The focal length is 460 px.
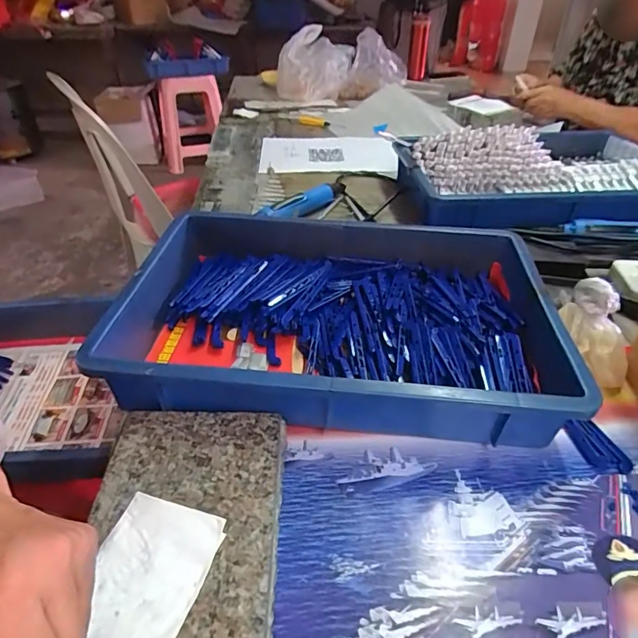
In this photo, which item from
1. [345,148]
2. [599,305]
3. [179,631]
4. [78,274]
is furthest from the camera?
[78,274]

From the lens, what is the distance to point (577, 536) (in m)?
0.351

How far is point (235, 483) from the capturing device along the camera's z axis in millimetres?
352

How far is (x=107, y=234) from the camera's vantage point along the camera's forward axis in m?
2.045

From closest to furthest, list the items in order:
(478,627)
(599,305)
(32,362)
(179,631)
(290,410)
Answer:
1. (179,631)
2. (478,627)
3. (290,410)
4. (599,305)
5. (32,362)

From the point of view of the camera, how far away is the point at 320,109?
1255 millimetres

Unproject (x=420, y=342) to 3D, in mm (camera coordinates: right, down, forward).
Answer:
(104, 24, 469)

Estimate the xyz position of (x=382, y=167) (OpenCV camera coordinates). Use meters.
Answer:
(0.129, -0.305, 0.918)

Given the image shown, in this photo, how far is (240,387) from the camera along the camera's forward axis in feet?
1.226

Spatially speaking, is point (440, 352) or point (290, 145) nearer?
point (440, 352)

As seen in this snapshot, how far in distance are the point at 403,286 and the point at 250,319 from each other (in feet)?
0.625

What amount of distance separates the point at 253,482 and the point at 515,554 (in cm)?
20.5

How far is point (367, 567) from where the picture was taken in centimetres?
33.0

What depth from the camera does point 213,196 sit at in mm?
816

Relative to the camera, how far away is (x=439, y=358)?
0.466 metres

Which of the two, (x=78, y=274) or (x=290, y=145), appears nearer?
(x=290, y=145)

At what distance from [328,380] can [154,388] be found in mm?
149

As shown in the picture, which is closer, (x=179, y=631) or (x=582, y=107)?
(x=179, y=631)

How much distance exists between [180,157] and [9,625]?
280.8cm

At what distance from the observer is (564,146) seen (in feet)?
2.932

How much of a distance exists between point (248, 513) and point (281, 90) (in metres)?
1.298

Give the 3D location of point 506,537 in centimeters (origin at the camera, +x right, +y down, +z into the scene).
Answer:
(14.4, 16.8, 34.9)

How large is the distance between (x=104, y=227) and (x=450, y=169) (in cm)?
180.1
